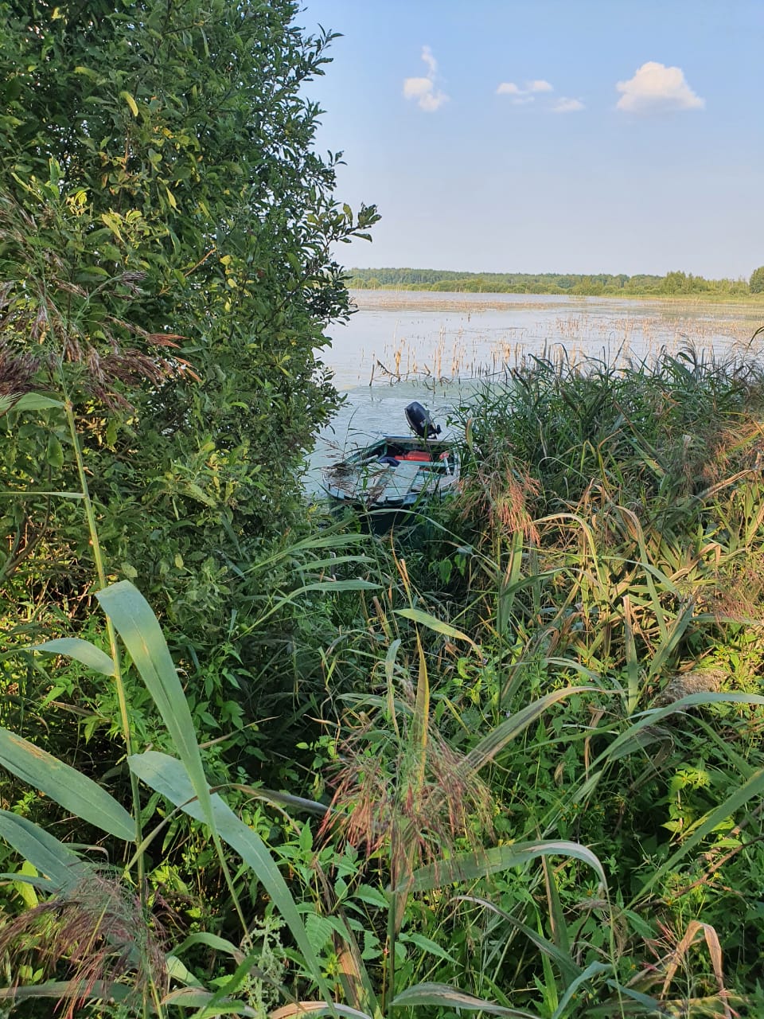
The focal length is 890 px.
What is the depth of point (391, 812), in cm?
99.2
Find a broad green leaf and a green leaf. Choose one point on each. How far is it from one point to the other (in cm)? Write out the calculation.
Broad green leaf: pixel (229, 832), depth ≈ 97.6 cm
Green leaf: pixel (157, 677), depth ≈ 91.1 cm
Offset across the image ≈ 19.2 cm
Depth offset = 97.6 - 91.1 = 6.5 cm
Total distance = sqrt(offset across the image^2 + depth offset^2) = sqrt(19.2^2 + 6.5^2) = 20.3 cm
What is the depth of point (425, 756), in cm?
102.0
